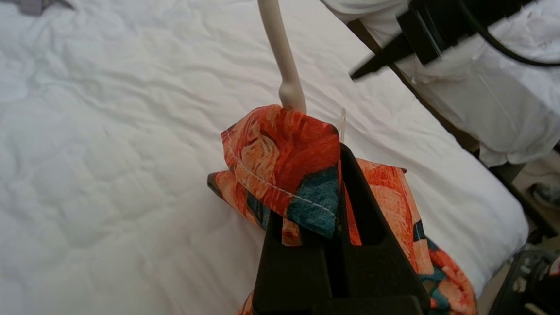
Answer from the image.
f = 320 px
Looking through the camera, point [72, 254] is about 0.39 metres away.
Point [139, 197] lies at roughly 0.44 metres from the camera.
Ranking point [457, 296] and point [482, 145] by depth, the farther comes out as point [482, 145].
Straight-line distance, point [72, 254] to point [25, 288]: 0.05 metres.
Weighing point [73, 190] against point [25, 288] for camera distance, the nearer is point [25, 288].
